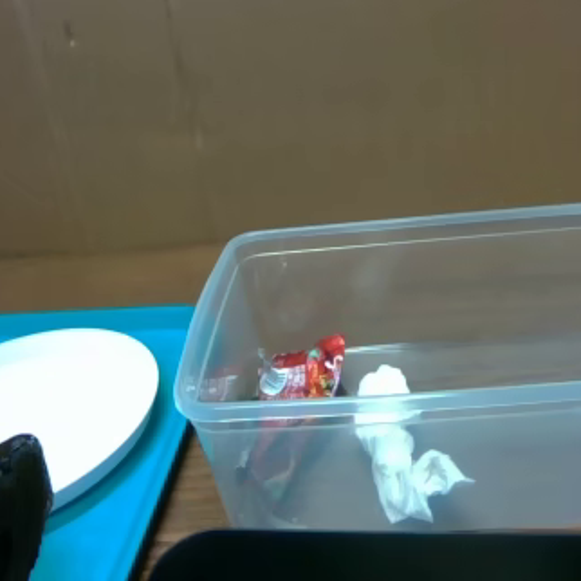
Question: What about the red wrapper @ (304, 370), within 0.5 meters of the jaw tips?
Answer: Yes

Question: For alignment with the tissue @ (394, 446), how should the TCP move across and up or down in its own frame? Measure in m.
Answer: Right 0.031 meters / down 0.118 meters

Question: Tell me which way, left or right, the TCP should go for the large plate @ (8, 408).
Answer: Left

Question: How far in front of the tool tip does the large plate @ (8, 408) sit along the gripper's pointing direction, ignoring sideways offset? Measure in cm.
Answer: About 25.2 centimeters

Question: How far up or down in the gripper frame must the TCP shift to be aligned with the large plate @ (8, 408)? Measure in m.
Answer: Down 0.197 meters

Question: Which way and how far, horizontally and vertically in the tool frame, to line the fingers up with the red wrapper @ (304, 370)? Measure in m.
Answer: Left 0.016 meters / down 0.164 meters

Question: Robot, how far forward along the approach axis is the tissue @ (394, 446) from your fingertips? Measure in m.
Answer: About 0.133 meters

